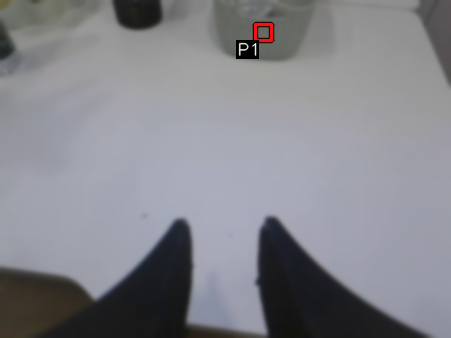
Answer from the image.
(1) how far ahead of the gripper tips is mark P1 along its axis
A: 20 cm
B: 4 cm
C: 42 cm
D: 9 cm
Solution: C: 42 cm
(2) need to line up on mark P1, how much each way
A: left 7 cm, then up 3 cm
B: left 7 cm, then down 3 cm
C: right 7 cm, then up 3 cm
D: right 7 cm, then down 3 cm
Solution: C: right 7 cm, then up 3 cm
